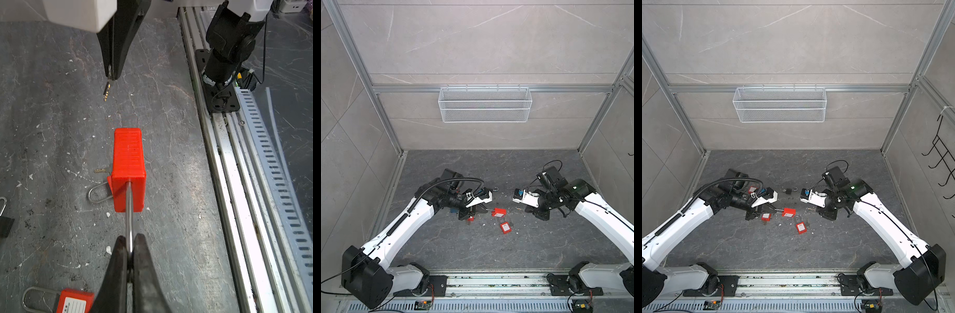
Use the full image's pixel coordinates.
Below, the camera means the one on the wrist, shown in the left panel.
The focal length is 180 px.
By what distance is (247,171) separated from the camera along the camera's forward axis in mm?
373

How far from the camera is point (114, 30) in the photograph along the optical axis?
0.487 ft

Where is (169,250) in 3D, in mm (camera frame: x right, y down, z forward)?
(18, 142, 298)

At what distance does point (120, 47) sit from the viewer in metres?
0.16

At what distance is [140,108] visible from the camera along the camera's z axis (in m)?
0.41

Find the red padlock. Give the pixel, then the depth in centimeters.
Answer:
[128,162], 10.0 centimeters

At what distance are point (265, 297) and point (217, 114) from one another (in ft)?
1.02

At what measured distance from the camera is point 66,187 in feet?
1.03

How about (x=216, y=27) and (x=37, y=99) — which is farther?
(x=37, y=99)

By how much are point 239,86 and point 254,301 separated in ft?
1.35

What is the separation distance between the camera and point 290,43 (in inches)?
21.60

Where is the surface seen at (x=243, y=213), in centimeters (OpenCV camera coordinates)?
(14.9, 9.3, 33.8)

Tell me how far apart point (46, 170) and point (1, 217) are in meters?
0.10

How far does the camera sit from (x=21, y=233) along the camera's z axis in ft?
0.90

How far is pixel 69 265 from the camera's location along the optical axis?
26.8cm

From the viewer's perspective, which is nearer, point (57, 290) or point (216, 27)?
point (57, 290)

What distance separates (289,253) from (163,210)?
8.02 inches

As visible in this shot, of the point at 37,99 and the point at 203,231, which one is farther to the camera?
the point at 37,99
